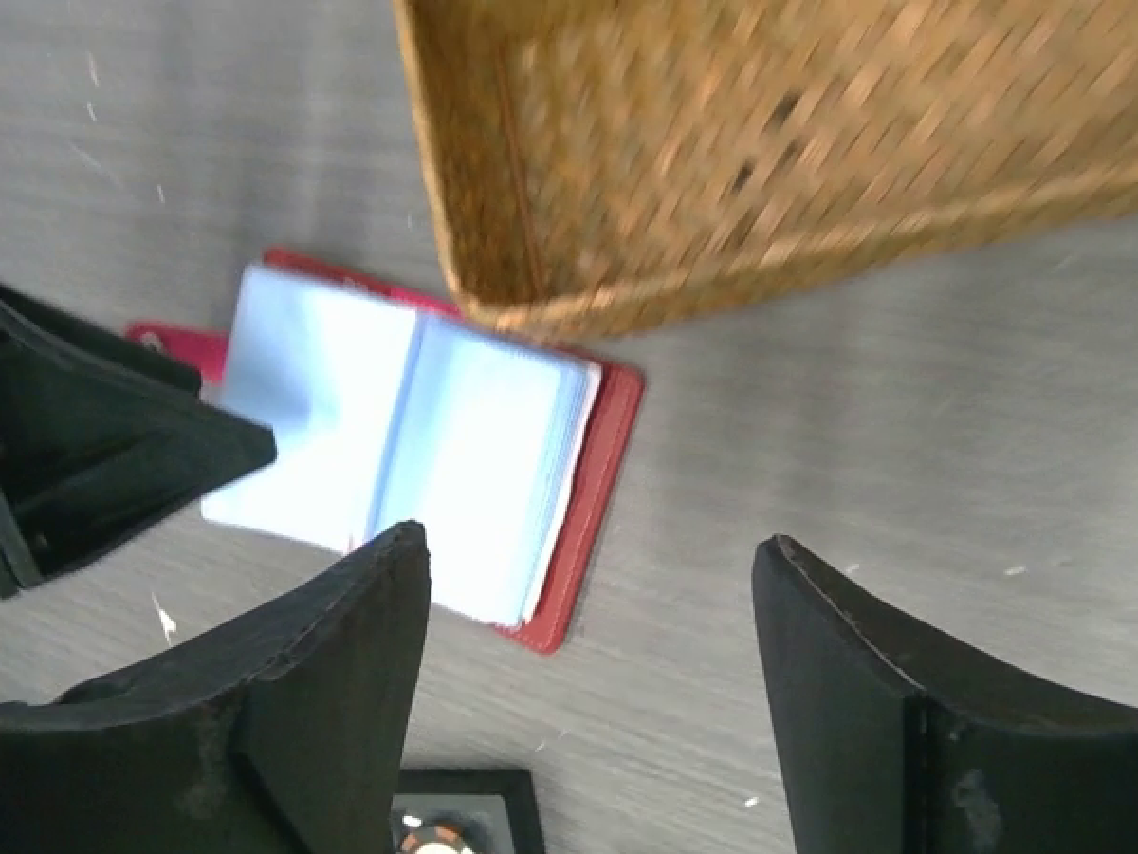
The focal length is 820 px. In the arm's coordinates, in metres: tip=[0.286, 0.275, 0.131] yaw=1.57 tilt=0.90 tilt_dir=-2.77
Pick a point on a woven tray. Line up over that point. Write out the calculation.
Woven tray: pixel (693, 152)
Spot straight below the gripper: (754, 489)
Offset right in the image ≈ -0.019 m
Offset up in the image ≈ 0.105 m
Image right, in the arm's axes = (cos(yaw), sin(yaw)) = (cos(1.57), sin(1.57)) = (0.001, 1.000)
Image up, in the arm's axes = (-sin(yaw), cos(yaw)) = (-1.000, 0.001)
Move = offset right · image right + offset up · image up = -0.019 · (0.001, 1.000) + 0.105 · (-1.000, 0.001) = (-0.105, -0.019) m
New position = tip + move = (0.286, 0.275) + (-0.105, -0.019) = (0.181, 0.256) m
Distance to move = √((-0.105)² + (-0.019)²) = 0.107 m
Lined up before moving (within 0.02 m)? 0.107 ≥ 0.02, so no
